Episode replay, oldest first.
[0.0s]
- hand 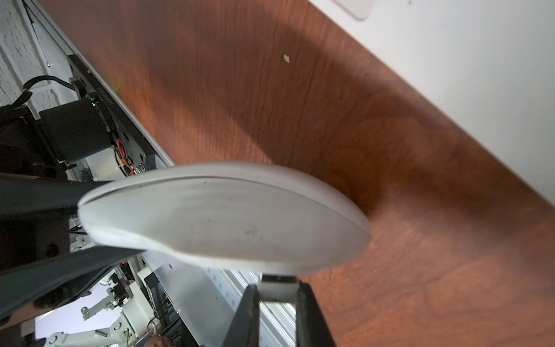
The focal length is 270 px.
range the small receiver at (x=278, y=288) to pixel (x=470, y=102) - 7.4 cm
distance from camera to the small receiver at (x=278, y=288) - 8.8 cm
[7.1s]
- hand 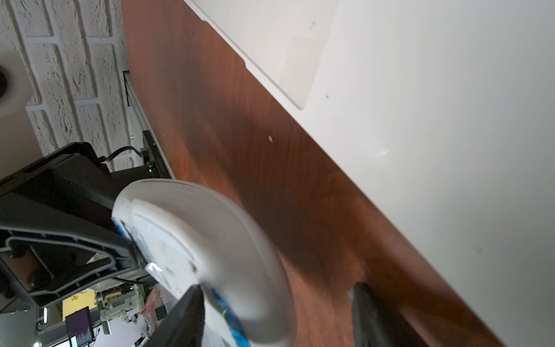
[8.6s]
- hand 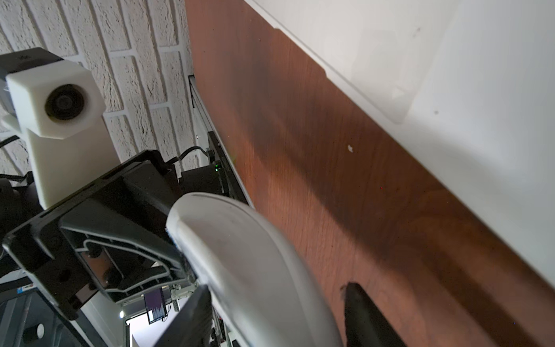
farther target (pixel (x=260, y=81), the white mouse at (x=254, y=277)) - pixel (x=260, y=81)
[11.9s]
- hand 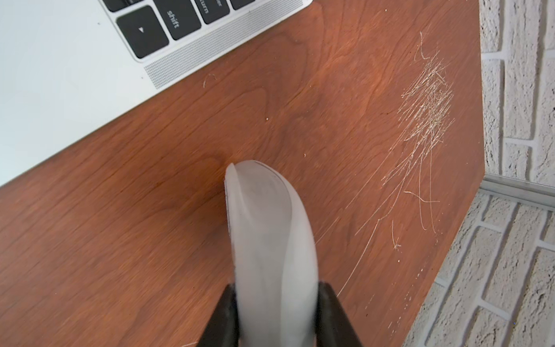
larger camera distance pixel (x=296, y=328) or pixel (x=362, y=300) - pixel (x=362, y=300)
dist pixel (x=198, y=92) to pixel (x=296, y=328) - 12.1 cm
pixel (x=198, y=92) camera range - 15.0 cm
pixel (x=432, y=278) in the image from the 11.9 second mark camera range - 49.4 cm
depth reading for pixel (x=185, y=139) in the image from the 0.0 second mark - 21.7 cm
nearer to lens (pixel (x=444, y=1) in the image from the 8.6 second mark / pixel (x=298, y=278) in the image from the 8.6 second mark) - pixel (x=444, y=1) in the image from the 8.6 second mark
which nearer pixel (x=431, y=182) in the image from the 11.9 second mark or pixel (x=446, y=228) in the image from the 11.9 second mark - pixel (x=431, y=182) in the image from the 11.9 second mark
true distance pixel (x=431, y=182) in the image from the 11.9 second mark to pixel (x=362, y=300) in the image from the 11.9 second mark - 19.5 cm
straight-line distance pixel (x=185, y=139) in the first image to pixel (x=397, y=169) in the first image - 17.0 cm
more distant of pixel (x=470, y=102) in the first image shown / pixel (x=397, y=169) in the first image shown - pixel (x=397, y=169) in the first image shown
